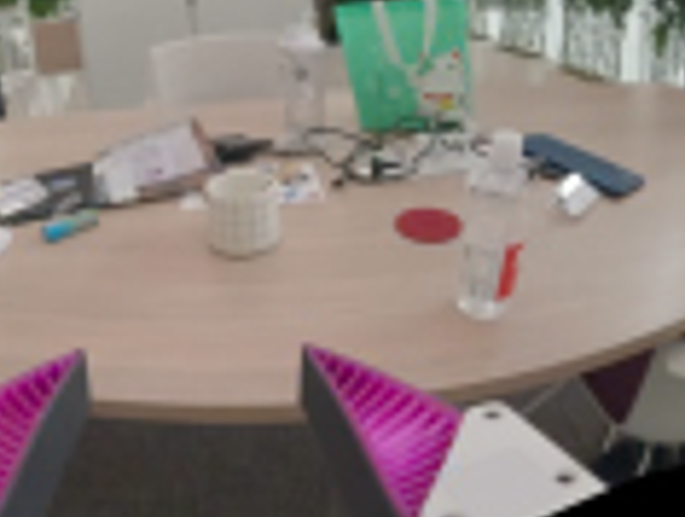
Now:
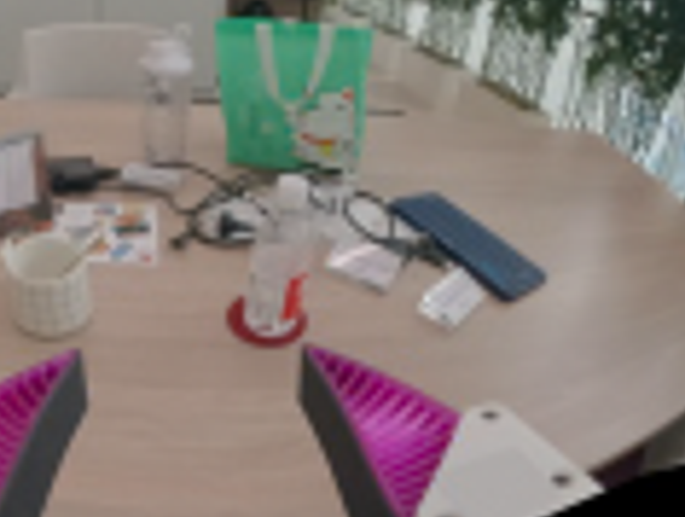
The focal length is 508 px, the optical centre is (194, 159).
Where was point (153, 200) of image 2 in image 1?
[307, 158]
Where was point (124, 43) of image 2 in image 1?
[245, 49]
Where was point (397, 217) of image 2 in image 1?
[515, 152]
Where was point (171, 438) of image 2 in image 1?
[374, 309]
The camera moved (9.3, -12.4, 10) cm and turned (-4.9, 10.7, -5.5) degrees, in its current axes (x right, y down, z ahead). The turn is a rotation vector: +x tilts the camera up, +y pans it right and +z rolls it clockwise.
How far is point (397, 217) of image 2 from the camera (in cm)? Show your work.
Match in image 1: (515, 152)
Lens distortion: too large to triangulate
Depth by eye ≈ 74.4 cm
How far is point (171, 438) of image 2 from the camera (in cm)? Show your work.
Match in image 1: (374, 309)
Lens distortion: too large to triangulate
Depth by eye ≈ 39.2 cm
